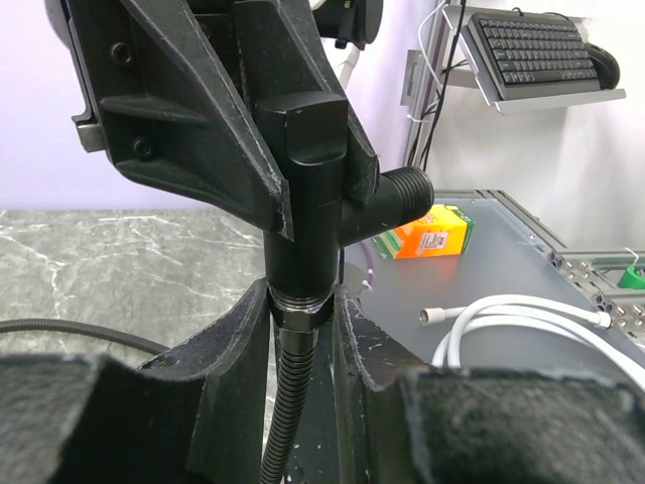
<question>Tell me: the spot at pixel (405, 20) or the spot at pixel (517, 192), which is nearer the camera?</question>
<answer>The spot at pixel (405, 20).</answer>
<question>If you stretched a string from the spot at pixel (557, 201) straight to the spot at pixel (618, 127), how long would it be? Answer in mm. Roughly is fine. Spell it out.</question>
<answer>Two hundred twenty-one millimetres.</answer>
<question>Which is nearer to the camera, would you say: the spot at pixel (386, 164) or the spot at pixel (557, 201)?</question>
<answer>The spot at pixel (386, 164).</answer>
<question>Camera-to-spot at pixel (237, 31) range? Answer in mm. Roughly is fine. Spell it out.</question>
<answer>One hundred forty-one millimetres.</answer>
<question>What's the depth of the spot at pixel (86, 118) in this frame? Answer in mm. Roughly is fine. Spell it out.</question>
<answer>One hundred forty-one millimetres.</answer>
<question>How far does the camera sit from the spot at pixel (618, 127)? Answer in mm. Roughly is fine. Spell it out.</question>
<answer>Nine hundred eighty-two millimetres.</answer>
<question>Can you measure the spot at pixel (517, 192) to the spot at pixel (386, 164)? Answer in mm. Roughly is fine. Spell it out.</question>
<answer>Four hundred twelve millimetres.</answer>
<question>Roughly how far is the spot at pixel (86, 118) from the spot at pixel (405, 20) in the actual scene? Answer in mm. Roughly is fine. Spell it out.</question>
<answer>Seven hundred twenty-four millimetres.</answer>
